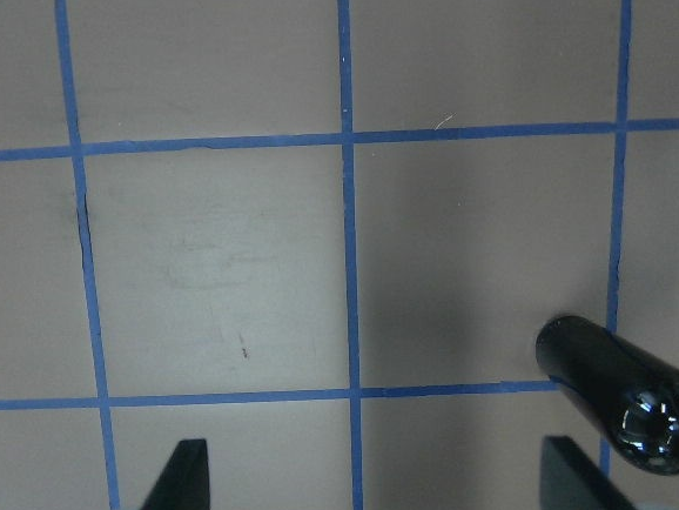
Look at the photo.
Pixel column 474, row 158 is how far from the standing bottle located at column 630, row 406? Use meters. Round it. It's about 0.23 m.
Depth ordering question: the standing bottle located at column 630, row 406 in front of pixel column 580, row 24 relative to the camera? Yes.
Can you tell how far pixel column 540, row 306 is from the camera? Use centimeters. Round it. 51 cm or so.
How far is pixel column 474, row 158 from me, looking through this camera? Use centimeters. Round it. 48 cm, roughly.
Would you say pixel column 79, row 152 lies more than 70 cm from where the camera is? No.
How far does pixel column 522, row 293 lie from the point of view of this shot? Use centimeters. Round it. Close to 50 cm.
